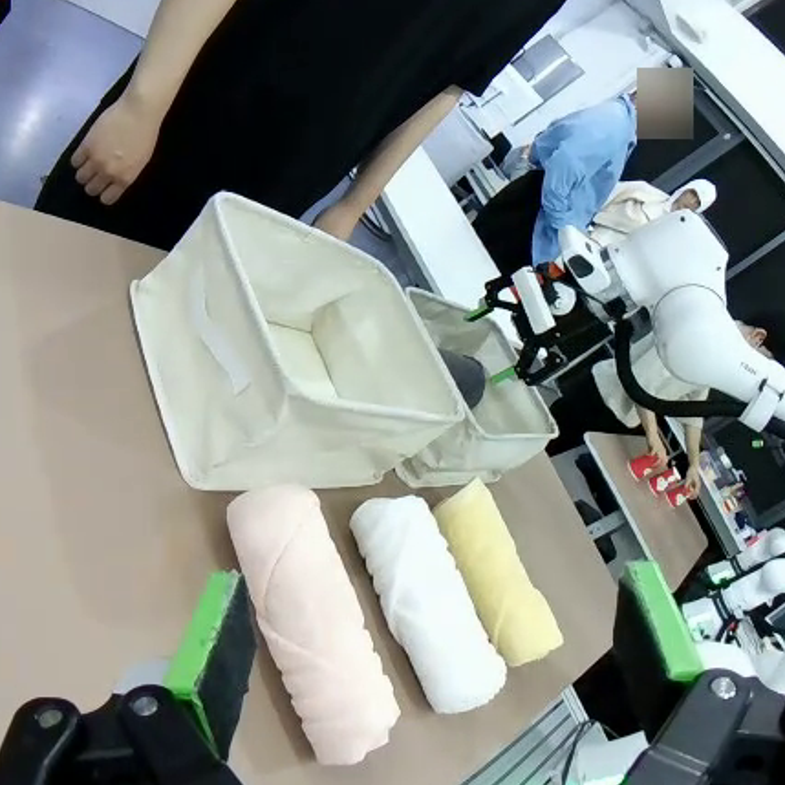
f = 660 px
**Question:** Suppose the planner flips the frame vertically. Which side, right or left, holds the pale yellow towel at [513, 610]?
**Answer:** right

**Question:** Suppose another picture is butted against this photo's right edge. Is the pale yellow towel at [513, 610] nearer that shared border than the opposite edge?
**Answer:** yes

